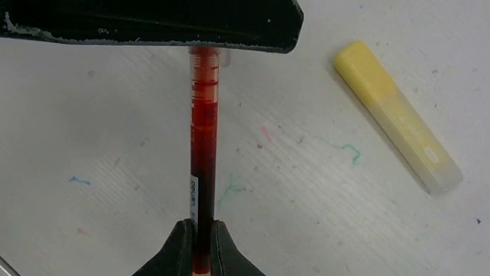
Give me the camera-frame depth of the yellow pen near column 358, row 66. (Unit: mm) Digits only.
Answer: 237
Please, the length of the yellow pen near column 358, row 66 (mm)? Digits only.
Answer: 117
